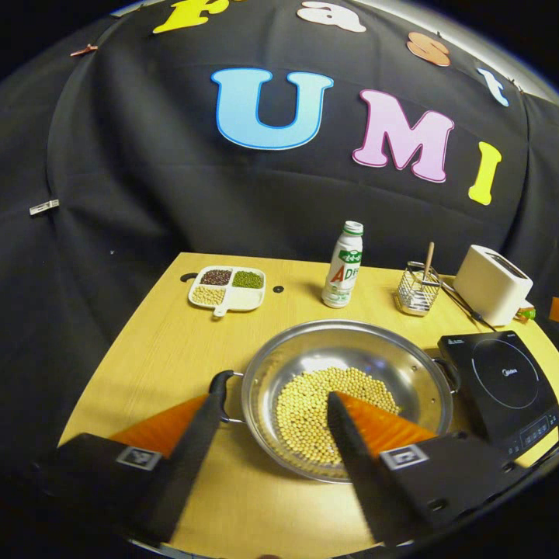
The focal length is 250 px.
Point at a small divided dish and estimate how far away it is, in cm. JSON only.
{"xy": [221, 297], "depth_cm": 49.9}
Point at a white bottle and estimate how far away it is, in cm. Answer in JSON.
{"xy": [345, 257], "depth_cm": 45.2}
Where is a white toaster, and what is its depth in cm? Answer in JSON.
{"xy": [480, 286], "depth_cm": 48.8}
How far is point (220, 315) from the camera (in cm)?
44.3
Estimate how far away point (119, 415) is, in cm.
25.2
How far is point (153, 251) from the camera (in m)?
0.706
